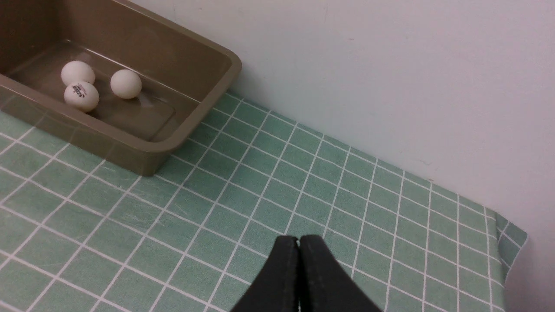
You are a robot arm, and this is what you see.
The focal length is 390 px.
**which one is more distant the point at <266, 32> or the point at <56, 284>
A. the point at <266, 32> B. the point at <56, 284>**
A. the point at <266, 32>

**Is the point at <444, 98> at a shallower depth than the point at <42, 169>?
A. No B. Yes**
A. No

**By how much does the camera's distance to the point at <462, 87> exceed its distance to the point at <13, 190>?
A. 10.6 centimetres B. 6.7 centimetres**
A. 10.6 centimetres

**What depth would a depth sensor at the camera report for the point at <40, 240>?
A. 114.8 centimetres B. 40.0 centimetres C. 80.8 centimetres D. 56.8 centimetres**
B. 40.0 centimetres

